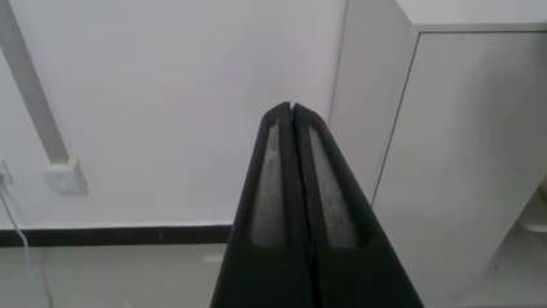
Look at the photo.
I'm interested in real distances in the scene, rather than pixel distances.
The point at (x=120, y=145) and the point at (x=89, y=272) sit about 35 cm from each other.
The depth at the point at (x=453, y=124) is 47 cm.
Seen from the camera, the point at (x=348, y=132) lies further off than the point at (x=391, y=145) by about 17 cm.
Between the point at (x=120, y=145) and the point at (x=524, y=71), the one lying at greater depth is the point at (x=120, y=145).
Measured from the camera, the point at (x=406, y=44) is 41 cm away.
In the real scene, the point at (x=406, y=44) and the point at (x=348, y=132) are separated by 26 cm, point to point.
Along the camera's viewing axis, the point at (x=89, y=272) is 96 cm out.
